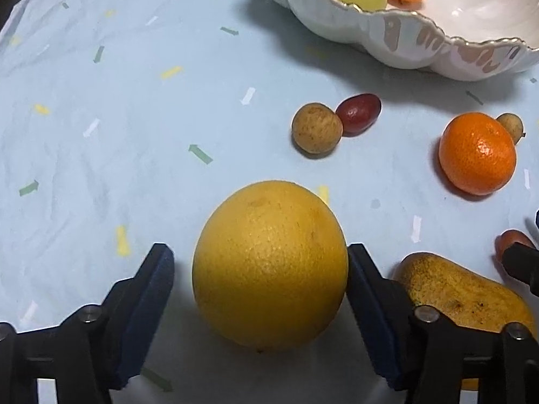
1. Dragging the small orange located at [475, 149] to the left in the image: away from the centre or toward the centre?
toward the centre
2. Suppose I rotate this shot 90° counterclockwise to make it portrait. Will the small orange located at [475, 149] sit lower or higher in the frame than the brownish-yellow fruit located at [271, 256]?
higher
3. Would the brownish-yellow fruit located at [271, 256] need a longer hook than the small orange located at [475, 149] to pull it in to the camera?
no
